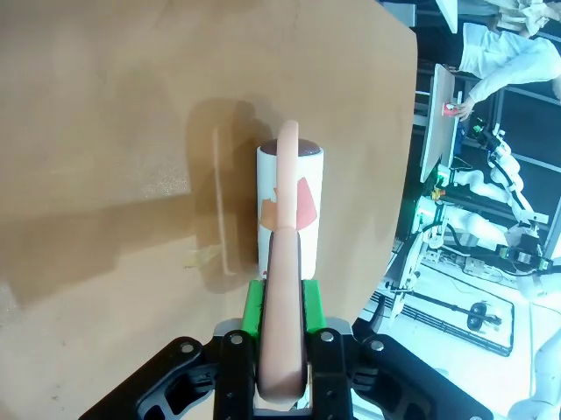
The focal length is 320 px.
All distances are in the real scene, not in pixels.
Calculate the distance from point (x=188, y=234) to point (x=176, y=75). Answer in a sentence. The distance from point (x=188, y=234) to point (x=176, y=75) is 8.8 centimetres.
I need to know which is nearer the camera, point (x=189, y=38) or point (x=188, y=234). Answer in a sentence. Checking point (x=189, y=38) against point (x=188, y=234), the one with less depth is point (x=189, y=38).
So how far away from us is point (x=403, y=392) in this picture? Answer in a sentence. In this image, the depth of point (x=403, y=392) is roughly 8.3 centimetres.
How far is point (x=288, y=365) from me, looking through this camera? Answer in a sentence. The depth of point (x=288, y=365) is 9.9 centimetres.
Distance, point (x=17, y=237) to point (x=288, y=365)? Answer in a sentence. Between point (x=17, y=237) and point (x=288, y=365), the distance is 11.4 centimetres.
Please tell me the depth of point (x=176, y=75) as seen from the camera. Answer in a sentence. The scene depth at point (x=176, y=75) is 14.1 centimetres.
